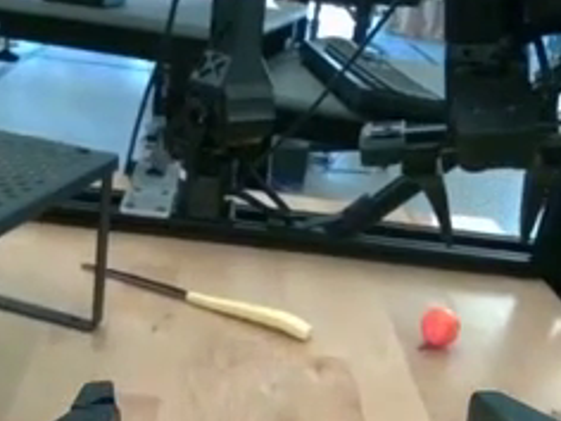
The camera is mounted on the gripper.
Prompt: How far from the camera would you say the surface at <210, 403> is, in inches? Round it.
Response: 20 inches

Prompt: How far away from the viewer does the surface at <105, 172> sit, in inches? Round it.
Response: 21 inches

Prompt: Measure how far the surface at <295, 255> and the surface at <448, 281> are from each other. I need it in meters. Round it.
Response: 0.15 meters

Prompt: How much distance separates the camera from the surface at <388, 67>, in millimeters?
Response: 1304 millimeters

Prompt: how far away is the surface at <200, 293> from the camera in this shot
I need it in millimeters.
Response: 659 millimeters

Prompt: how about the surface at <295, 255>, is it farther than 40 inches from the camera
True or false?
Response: False

